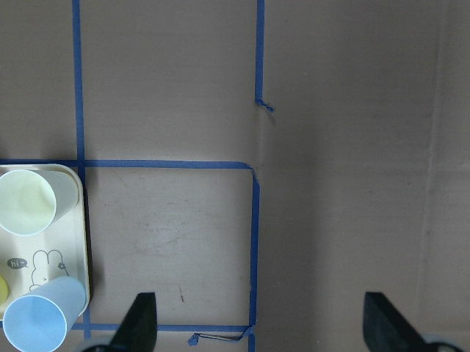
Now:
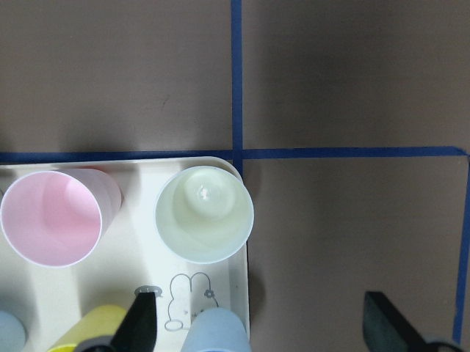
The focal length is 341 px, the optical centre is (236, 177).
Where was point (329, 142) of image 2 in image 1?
[147, 156]
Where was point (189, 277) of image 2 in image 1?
[47, 253]
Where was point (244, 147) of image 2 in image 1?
[85, 158]
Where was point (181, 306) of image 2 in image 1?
[41, 275]
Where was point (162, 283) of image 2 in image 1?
[27, 257]
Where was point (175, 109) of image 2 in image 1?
[35, 129]
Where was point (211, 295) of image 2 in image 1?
[63, 267]
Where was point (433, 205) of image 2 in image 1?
[228, 205]
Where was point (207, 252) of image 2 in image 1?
[35, 230]
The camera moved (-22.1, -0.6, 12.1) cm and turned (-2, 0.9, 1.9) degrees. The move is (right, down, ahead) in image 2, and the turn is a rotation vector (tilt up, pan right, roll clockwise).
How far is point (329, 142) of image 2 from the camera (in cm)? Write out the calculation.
In image 1: (147, 156)
Lens distortion: small
Corrected for the turn = (147, 156) rotated by (2, -0.9, -1.9) degrees = (140, 147)
Shift in x = 140 − 329 = -189 px
Pixels from centre = 140 − 236 = -96 px
Depth = (focal length × move right − pixels from centre × move ahead) / shift = (341 × (-22.1) − (-96) × 12.1) / (-189) = (-7536.1 − (-1161.6)) / (-189) = -6374.5 / (-189) = 33.7 cm
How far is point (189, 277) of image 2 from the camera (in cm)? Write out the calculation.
In image 1: (47, 253)
Lens distortion: small
Corrected for the turn = (47, 253) rotated by (2, -0.9, -1.9) degrees = (44, 248)
Shift in x = 44 − 189 = -145 px
Pixels from centre = 44 − 236 = -192 px
Depth = (focal length × move right − pixels from centre × move ahead) / shift = (341 × (-22.1) − (-192) × 12.1) / (-145) = (-7536.1 − (-2323.2)) / (-145) = -5212.9 / (-145) = 36.0 cm
